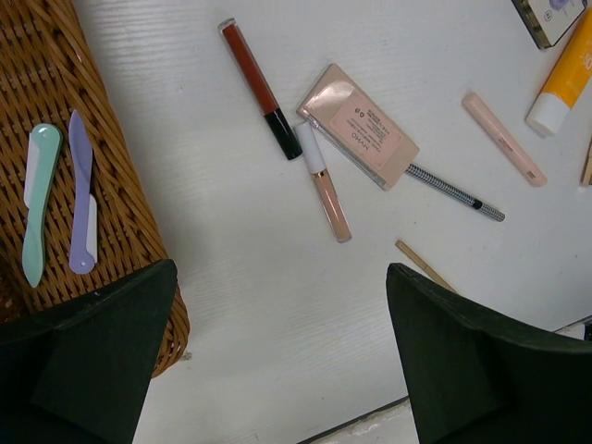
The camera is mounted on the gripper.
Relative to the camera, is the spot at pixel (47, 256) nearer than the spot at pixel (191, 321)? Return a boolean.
True
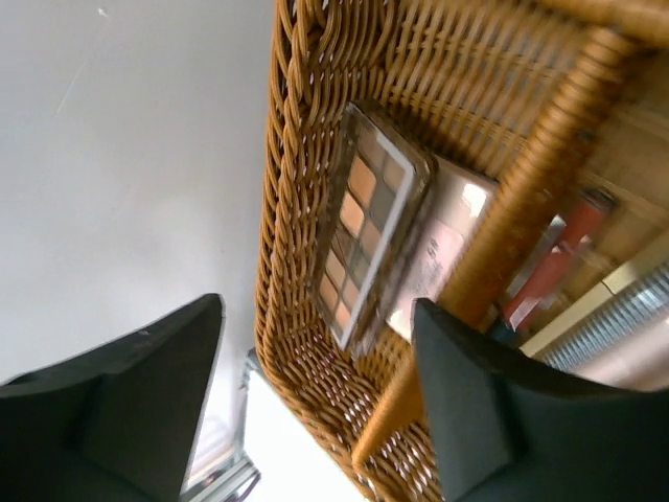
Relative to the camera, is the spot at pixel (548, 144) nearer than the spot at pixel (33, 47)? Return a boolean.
True
